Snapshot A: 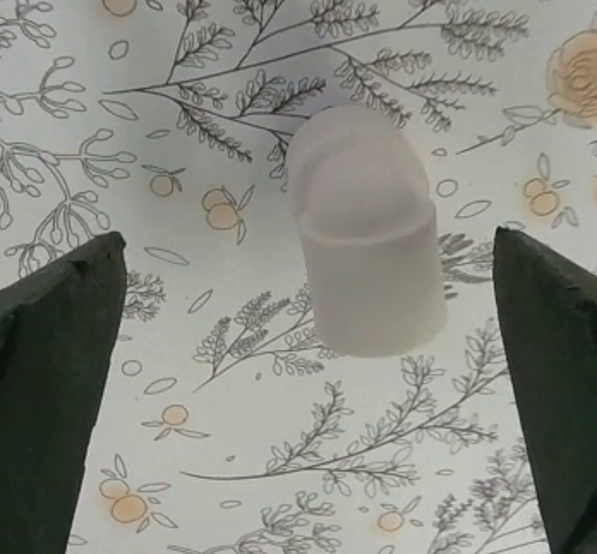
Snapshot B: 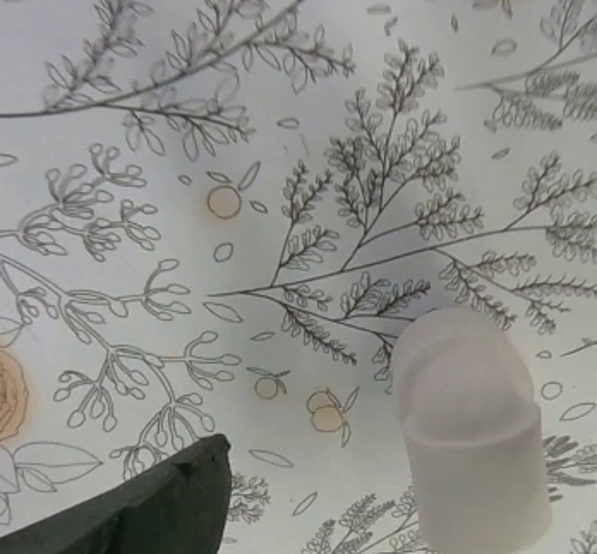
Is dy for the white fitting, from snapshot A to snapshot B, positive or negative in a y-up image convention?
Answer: negative
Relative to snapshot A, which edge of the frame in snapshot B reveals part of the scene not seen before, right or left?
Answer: left
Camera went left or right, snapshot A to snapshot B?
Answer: left
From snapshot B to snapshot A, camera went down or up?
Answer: down
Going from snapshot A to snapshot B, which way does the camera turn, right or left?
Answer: left
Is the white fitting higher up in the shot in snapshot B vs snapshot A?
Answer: no
